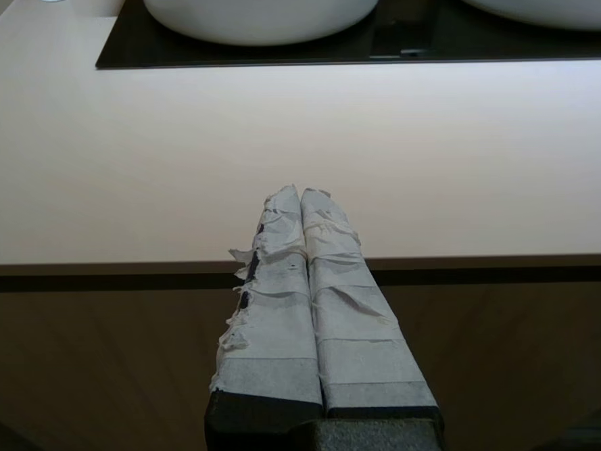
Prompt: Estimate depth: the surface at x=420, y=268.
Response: 32.0 cm

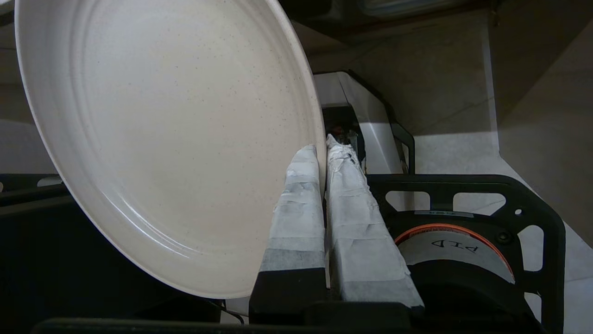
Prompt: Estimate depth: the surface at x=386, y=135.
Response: 84.1 cm

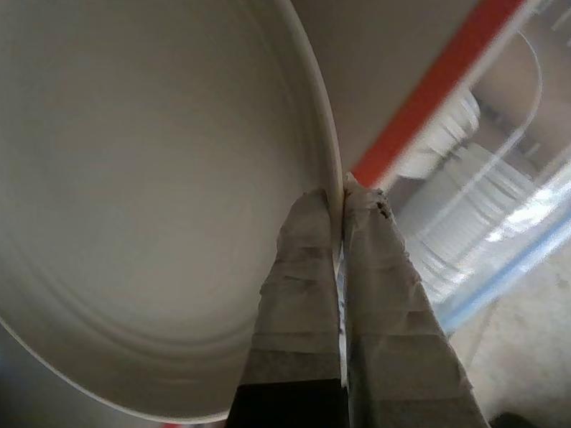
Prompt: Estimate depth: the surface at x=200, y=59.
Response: 15.3 cm

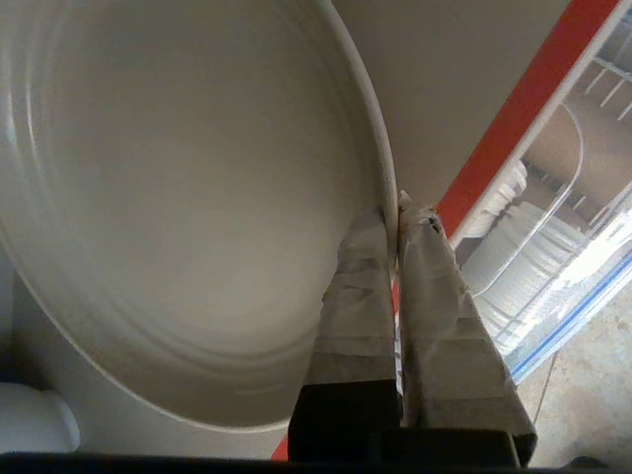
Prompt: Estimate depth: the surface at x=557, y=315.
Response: 29.6 cm

